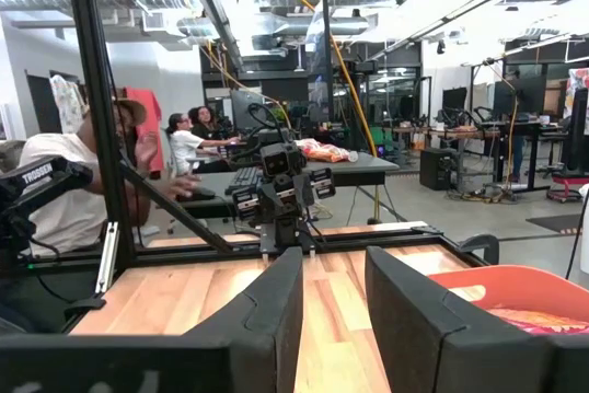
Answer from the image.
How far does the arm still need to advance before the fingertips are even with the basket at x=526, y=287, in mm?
267
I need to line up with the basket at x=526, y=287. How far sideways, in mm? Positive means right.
258
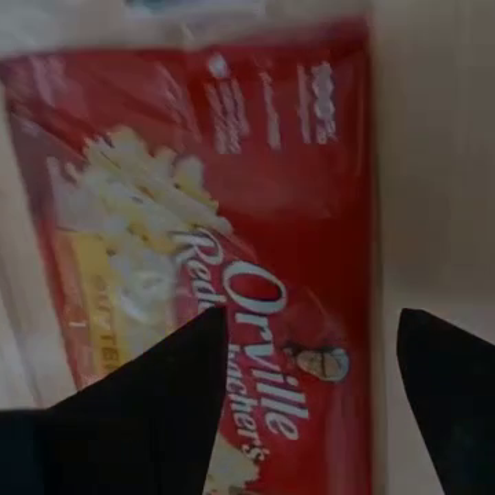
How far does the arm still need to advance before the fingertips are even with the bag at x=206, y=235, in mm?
12
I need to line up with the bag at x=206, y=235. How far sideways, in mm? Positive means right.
-28
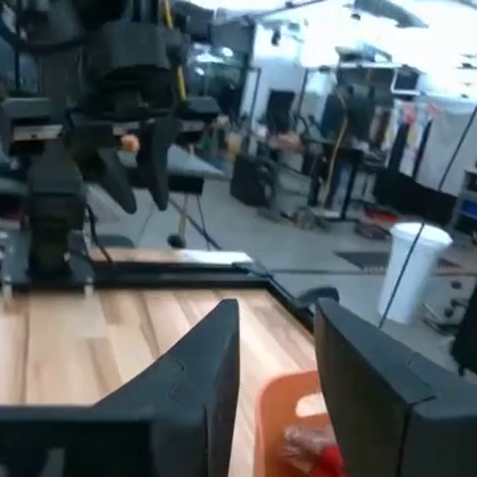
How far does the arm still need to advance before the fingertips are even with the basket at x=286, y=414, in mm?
160
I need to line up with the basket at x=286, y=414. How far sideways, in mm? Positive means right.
23
